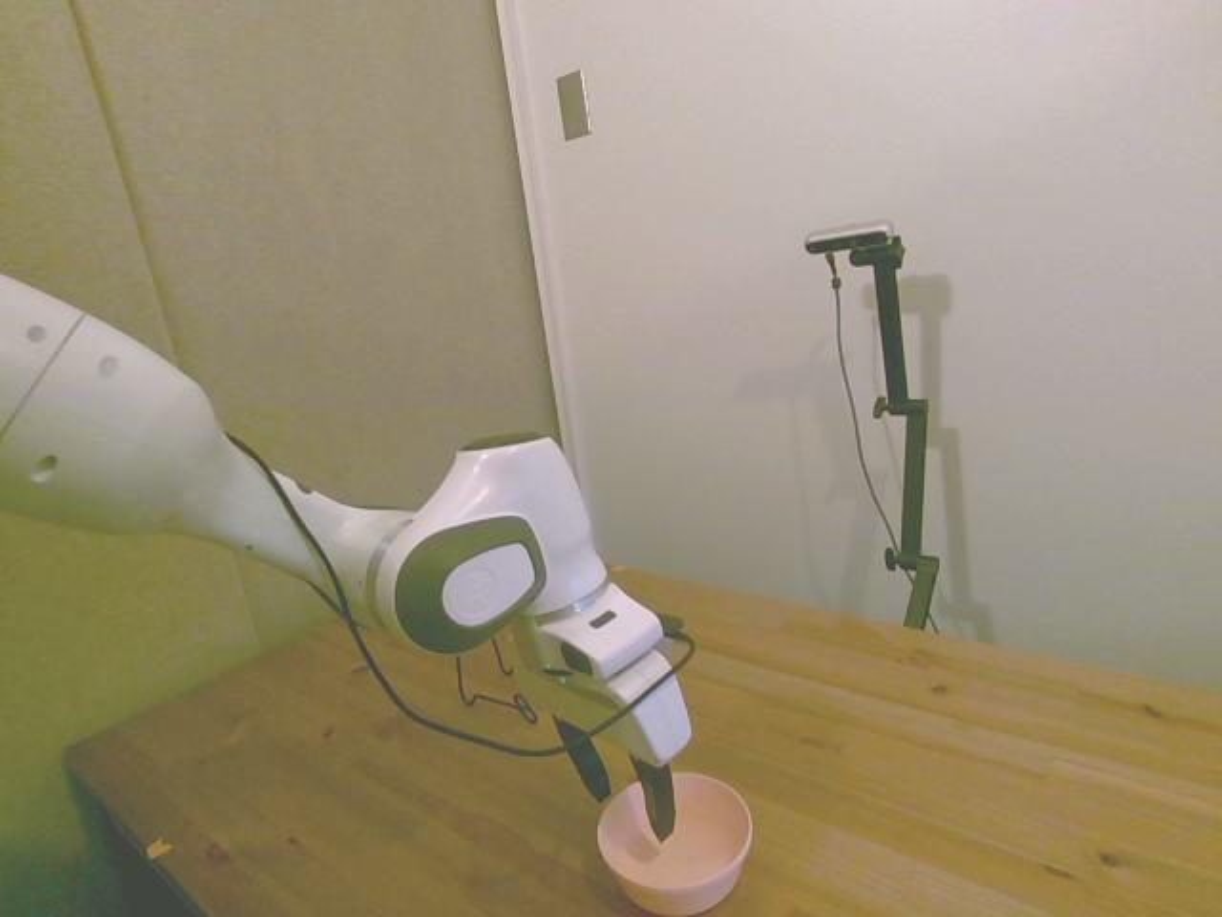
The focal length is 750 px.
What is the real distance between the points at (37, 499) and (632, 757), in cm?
42.5
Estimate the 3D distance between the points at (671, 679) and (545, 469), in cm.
17.8
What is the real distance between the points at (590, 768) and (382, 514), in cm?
29.6
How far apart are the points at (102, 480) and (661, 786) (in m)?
0.442
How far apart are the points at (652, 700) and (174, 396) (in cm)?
35.8
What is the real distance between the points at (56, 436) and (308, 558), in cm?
21.7
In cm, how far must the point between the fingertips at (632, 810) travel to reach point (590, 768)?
5.1
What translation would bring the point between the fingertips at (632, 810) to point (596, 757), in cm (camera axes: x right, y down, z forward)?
-3.2, -3.6, 2.6
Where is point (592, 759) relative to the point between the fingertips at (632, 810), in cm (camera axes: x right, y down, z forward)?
-3.5, -3.5, 2.3
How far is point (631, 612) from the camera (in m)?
0.562
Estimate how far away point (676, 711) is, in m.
0.544
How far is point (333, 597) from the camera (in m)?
0.564
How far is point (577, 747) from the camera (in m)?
0.659
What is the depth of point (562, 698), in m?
0.625
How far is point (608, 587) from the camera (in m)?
0.584
